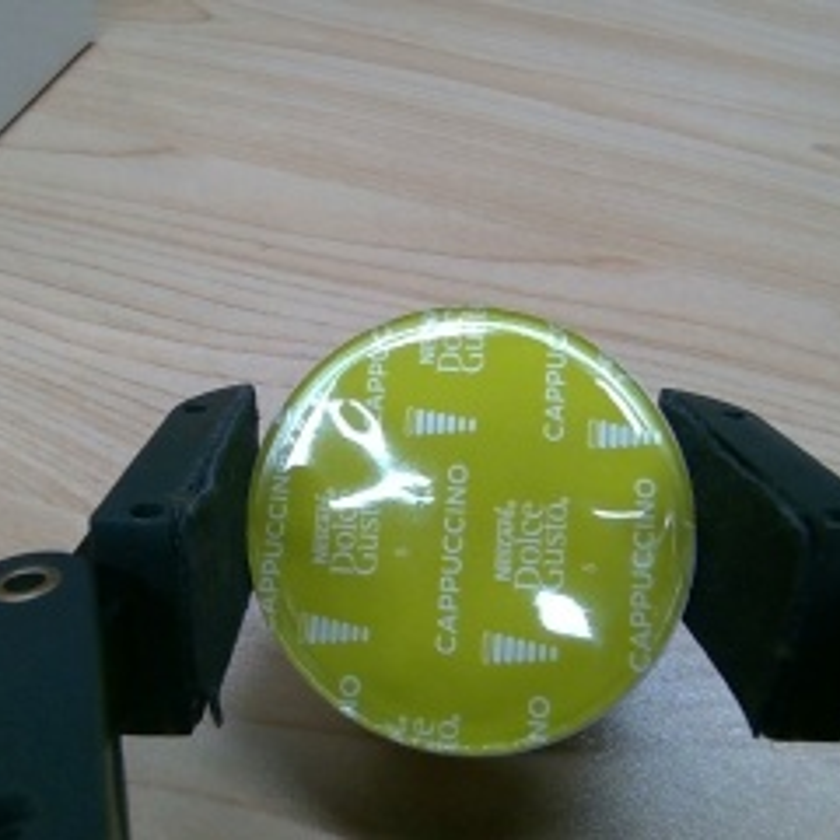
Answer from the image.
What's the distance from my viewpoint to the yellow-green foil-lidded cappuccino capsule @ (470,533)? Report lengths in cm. 8.1 cm
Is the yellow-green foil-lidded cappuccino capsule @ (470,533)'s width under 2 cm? No
